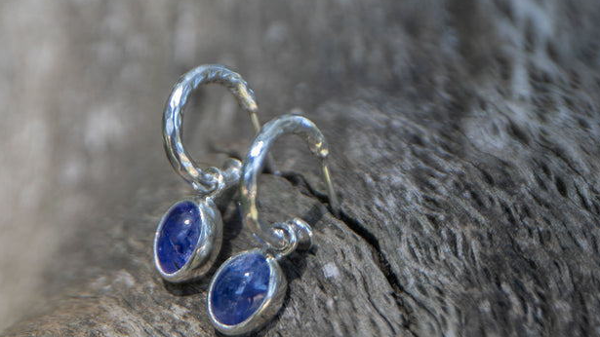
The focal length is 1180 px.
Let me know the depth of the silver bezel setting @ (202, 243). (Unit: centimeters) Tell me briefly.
Estimated at 13.2 centimeters.
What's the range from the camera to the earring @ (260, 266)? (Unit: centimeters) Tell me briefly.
About 13.0 centimeters.
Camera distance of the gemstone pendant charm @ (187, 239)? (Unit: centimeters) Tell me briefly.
13.3 centimeters.
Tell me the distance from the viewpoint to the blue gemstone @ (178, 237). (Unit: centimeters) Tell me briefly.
Around 13.4 centimeters.
